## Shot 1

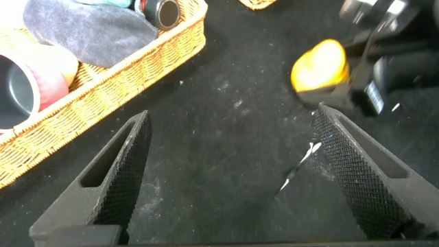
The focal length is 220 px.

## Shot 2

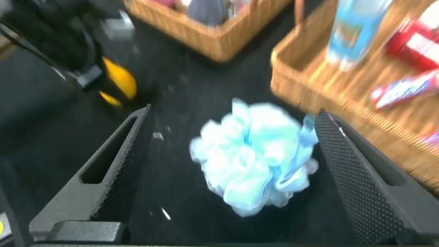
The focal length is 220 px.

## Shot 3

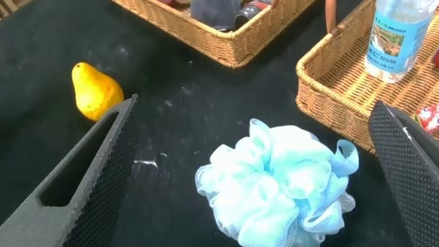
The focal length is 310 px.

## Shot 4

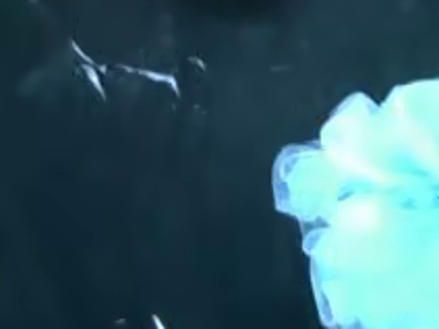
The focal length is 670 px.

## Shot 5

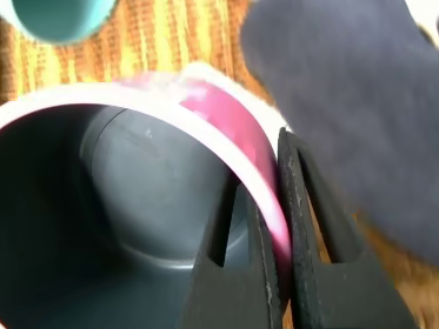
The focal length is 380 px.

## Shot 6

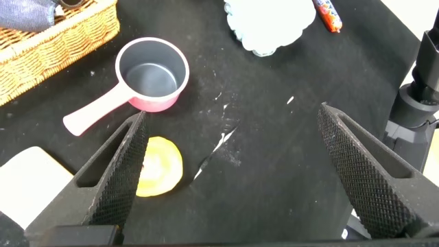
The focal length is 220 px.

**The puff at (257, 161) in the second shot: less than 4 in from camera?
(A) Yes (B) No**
(B) No

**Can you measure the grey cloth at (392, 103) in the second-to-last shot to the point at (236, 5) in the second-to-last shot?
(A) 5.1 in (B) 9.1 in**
(A) 5.1 in

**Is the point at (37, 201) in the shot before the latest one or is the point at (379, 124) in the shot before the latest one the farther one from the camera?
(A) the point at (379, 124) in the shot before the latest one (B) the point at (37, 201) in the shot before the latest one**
(A) the point at (379, 124) in the shot before the latest one

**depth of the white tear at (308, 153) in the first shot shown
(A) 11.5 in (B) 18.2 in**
(A) 11.5 in

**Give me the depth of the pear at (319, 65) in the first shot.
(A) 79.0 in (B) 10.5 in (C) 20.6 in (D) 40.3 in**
(B) 10.5 in

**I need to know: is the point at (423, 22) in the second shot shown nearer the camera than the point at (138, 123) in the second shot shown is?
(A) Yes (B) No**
(B) No

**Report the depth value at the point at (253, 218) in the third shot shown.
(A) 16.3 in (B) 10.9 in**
(B) 10.9 in

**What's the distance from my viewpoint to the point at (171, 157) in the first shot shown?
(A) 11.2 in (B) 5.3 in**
(A) 11.2 in

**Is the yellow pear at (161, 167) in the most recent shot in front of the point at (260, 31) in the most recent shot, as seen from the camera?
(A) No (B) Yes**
(B) Yes

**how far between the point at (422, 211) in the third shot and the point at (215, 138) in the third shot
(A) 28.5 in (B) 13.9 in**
(B) 13.9 in

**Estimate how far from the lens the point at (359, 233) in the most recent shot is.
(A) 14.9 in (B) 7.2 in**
(A) 14.9 in

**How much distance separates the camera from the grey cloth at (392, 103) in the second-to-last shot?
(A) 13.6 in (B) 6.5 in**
(B) 6.5 in

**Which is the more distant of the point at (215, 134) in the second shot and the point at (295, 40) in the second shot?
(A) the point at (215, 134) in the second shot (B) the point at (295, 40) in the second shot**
(B) the point at (295, 40) in the second shot

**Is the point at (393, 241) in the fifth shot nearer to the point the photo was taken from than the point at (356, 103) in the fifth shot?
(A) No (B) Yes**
(A) No

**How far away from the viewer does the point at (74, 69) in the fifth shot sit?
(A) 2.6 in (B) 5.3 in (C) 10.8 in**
(C) 10.8 in

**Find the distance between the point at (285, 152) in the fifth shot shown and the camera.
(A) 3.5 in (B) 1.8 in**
(A) 3.5 in

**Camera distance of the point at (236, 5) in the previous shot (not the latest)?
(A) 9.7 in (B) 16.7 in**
(A) 9.7 in

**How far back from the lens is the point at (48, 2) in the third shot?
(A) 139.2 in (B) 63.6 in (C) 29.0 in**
(C) 29.0 in

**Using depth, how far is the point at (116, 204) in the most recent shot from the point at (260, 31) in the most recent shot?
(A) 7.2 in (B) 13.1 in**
(B) 13.1 in

